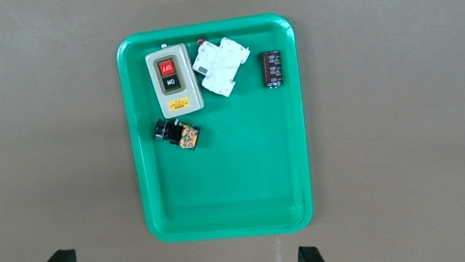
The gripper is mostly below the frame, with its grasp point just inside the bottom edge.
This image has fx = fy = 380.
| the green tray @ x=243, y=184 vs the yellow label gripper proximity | The yellow label |
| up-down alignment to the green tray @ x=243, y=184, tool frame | Down 8.9 cm |
